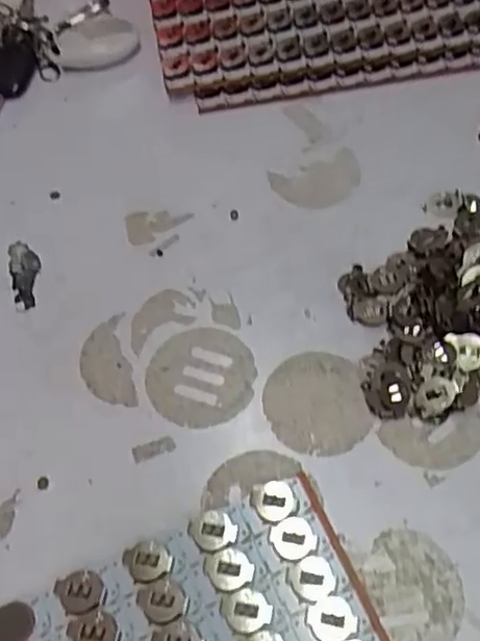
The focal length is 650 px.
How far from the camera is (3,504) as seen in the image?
0.971 ft

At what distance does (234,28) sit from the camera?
43.9 cm

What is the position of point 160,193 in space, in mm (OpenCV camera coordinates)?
(-45, -73, 385)

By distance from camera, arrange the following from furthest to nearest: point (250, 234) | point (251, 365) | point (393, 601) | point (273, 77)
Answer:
point (273, 77)
point (250, 234)
point (251, 365)
point (393, 601)

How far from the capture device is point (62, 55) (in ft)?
1.44

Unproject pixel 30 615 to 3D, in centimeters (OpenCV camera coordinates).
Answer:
(-8.7, 12.3, 26.8)

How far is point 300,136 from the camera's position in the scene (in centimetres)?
39.8

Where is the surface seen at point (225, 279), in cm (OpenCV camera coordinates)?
(-0.8, -2.2, 35.3)

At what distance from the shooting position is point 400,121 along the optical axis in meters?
0.40

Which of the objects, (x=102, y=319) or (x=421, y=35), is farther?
(x=421, y=35)

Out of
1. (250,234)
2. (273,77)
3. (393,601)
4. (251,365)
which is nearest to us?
(393,601)

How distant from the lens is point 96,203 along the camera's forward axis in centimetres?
38.5

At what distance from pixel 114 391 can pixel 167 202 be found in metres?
0.12

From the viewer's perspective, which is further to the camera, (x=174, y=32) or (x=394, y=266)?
(x=174, y=32)

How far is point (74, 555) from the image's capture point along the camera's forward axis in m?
0.28

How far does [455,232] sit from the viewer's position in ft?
1.17

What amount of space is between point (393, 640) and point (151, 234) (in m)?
0.24

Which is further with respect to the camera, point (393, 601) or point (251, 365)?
point (251, 365)

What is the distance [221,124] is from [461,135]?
5.71 inches

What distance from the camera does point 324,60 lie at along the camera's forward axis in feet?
1.39

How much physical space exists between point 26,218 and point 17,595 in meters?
0.21

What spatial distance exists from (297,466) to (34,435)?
0.13 metres

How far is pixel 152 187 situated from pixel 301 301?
114 millimetres
